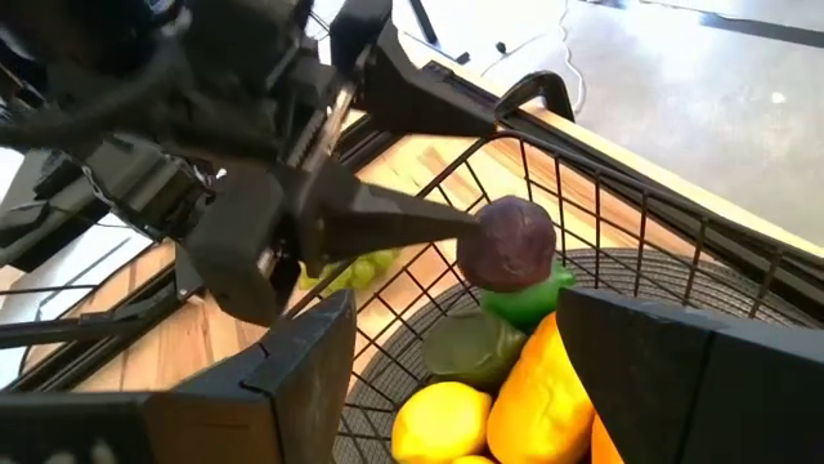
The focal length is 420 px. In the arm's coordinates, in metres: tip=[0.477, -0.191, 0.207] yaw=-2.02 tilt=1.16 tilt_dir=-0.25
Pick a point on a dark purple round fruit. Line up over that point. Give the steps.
Dark purple round fruit: pixel (510, 245)
Spot straight below the gripper: below the image
Offset right in the image ≈ -0.002 m
Offset up in the image ≈ 0.105 m
Image right, in the arm's axes = (cos(yaw), sin(yaw)) = (cos(-2.02), sin(-2.02)) = (-0.434, -0.901)
Image up, in the arm's axes = (-sin(yaw), cos(yaw)) = (0.901, -0.434)
Move = offset right · image right + offset up · image up = -0.002 · (-0.434, -0.901) + 0.105 · (0.901, -0.434) = (0.095, -0.044) m
New position = tip + move = (0.477, -0.191) + (0.095, -0.044) = (0.572, -0.235) m
Distance to move = √(0.095² + (-0.044)²) = 0.105 m
Lined up to begin with (within 0.02 m)? 0.105 ≥ 0.02, so no
